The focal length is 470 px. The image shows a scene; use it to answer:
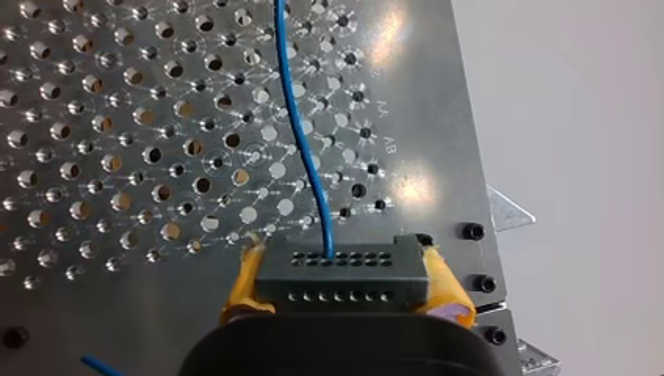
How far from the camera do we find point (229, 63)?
243 millimetres

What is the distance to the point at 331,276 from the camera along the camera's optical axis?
0.350 feet

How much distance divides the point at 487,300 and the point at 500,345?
2.6 centimetres

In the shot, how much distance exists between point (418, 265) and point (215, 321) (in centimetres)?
16.5

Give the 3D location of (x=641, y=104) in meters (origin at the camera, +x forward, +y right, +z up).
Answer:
(0.292, 0.190, 0.060)

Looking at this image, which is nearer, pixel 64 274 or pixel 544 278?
pixel 64 274

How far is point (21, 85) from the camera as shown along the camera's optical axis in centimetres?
23.0

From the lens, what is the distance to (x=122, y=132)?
237 mm

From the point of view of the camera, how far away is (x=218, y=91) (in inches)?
9.55

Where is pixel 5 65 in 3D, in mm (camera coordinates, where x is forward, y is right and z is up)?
(229, -160, 66)

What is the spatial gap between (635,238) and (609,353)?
0.07 metres

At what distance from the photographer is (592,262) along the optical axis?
0.29 meters

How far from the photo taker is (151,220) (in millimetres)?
240

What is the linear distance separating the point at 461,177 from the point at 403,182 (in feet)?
0.11

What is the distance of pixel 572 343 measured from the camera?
29.5cm

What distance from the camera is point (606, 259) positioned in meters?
0.29

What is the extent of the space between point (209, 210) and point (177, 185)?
0.02 m

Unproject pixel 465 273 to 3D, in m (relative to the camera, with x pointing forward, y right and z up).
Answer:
(0.264, 0.074, -0.040)

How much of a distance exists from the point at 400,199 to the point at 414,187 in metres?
0.01

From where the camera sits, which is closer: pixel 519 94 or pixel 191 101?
pixel 191 101

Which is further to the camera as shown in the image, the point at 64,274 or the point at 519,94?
the point at 519,94
